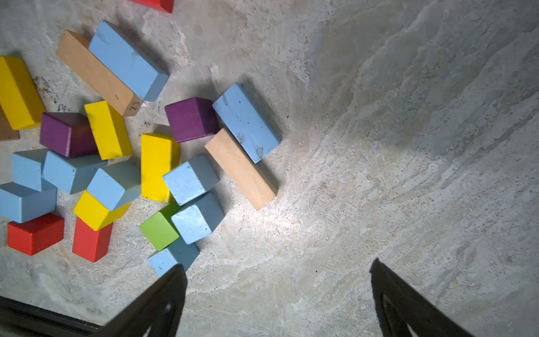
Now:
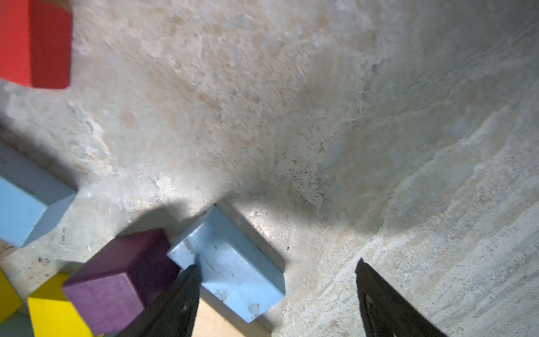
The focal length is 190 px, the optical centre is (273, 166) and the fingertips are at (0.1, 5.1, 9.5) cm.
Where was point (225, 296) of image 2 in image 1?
[243, 139]
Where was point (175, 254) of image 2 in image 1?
[216, 104]
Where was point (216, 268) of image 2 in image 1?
[239, 117]
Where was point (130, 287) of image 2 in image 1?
[197, 110]
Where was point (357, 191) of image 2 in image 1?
[332, 71]
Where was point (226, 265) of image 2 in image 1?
[244, 115]
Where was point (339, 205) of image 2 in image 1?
[321, 83]
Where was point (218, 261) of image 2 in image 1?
[240, 111]
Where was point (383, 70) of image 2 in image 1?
out of view
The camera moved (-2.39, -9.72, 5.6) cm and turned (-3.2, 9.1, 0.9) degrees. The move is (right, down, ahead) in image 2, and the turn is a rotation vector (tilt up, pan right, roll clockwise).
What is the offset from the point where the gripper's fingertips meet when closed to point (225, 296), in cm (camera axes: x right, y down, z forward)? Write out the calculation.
Match in image 1: (243, 139)
Lens distortion: small
Corrected for the turn = (243, 139) rotated by (3.2, -9.1, -0.9) degrees = (210, 128)
Shift in y = 128 - 296 = -168 px
Pixels from centre = 128 - 166 = -38 px
Depth = (focal length * move down - pixels from centre * move ahead) / shift = (190 * (-9.72) - (-38) * 5.6) / (-168) = (-1846.8 - (-212.8)) / (-168) = -1634 / (-168) = 9.7 cm
Right of the camera: about -2.5 cm
Down from the camera: about 6.3 cm
Offset = (right, down, depth) - fingertips = (-2.5, 6.3, 9.7) - (0.1, 5.1, 9.5) = (-2.6, 1.2, 0.2) cm
Is that point where the fingertips would close? maybe
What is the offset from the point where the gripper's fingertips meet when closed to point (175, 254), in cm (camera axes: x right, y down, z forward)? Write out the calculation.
Match in image 1: (216, 104)
Lens distortion: small, but non-square pixels can throw off triangulation
Estimated depth: about 9.2 cm
Right of the camera: about -4.8 cm
Down from the camera: about 4.0 cm
Offset = (right, down, depth) - fingertips = (-4.8, 4.0, 9.2) - (0.1, 5.1, 9.5) = (-4.9, -1.1, -0.3) cm
Is that point where the fingertips would close? maybe
